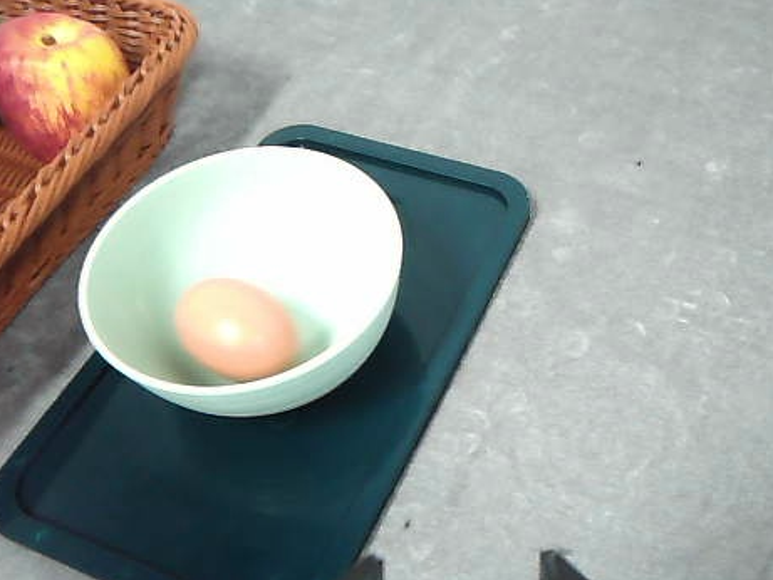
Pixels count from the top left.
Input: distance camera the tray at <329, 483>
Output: About 325 mm from the camera.
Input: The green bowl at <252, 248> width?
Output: Looks like 126 mm.
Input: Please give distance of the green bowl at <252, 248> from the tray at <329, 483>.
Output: They're about 123 mm apart.
